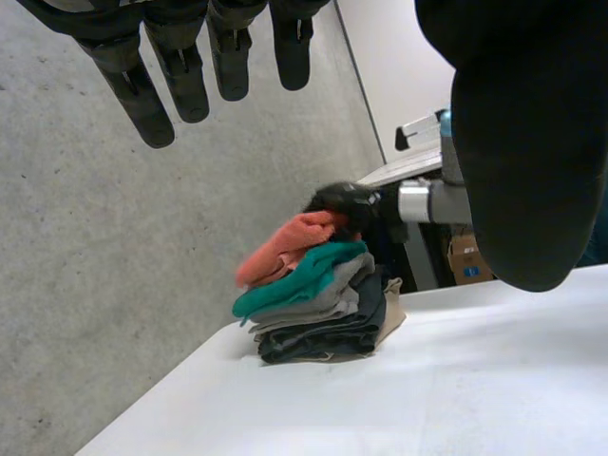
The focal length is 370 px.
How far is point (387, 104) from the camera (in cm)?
256.4
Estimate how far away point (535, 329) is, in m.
0.48
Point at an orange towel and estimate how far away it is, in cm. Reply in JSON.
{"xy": [307, 230], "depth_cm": 56.9}
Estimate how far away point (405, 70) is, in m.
2.45
